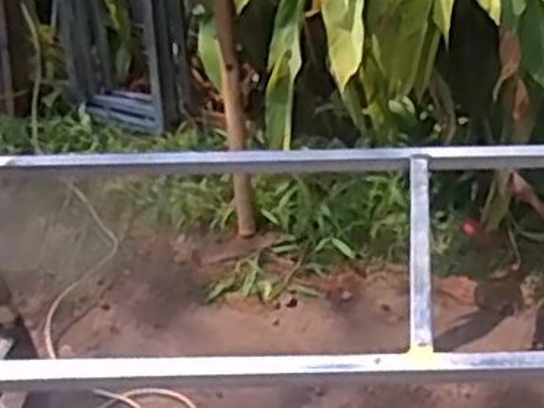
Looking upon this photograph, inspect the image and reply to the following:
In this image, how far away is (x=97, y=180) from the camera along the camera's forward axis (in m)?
2.684

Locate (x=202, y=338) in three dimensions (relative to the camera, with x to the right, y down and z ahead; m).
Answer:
(-0.165, 0.344, 2.164)

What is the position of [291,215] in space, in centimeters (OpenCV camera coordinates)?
(6.6, 3.6, 240.4)

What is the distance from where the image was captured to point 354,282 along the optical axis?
2211 millimetres

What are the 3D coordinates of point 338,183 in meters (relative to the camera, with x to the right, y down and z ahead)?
(0.200, -0.057, 2.412)

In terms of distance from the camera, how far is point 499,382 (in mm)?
1807

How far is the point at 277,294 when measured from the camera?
2225 millimetres

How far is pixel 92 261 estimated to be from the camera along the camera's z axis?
2422mm

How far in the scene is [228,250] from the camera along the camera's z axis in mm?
2385

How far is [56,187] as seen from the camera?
2.773 meters

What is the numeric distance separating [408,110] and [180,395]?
1.005 m

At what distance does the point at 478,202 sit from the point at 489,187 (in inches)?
1.98

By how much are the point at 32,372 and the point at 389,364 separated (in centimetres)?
54.5

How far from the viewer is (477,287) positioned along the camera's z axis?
2137mm

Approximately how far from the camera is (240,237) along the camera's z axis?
2.413 m
